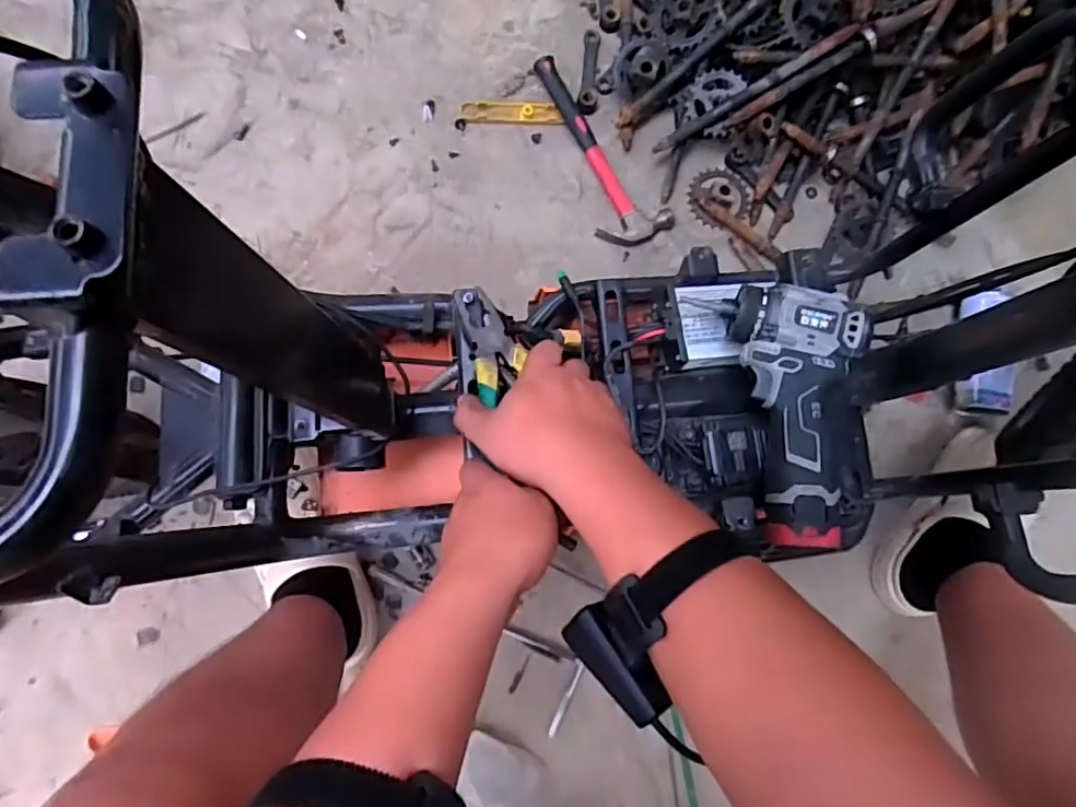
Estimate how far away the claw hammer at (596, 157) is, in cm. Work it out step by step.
Opposite edges: (536, 60), (666, 230)
True span across the line of sight ≈ 30.0 cm
Apparent span = √((666 − 536)² + (230 − 60)²) = 214 px
Focal length ≈ 630 px
Depth = focal length × true span ÷ apparent span = 630 × 30.0 ÷ 214 = 88.3 cm
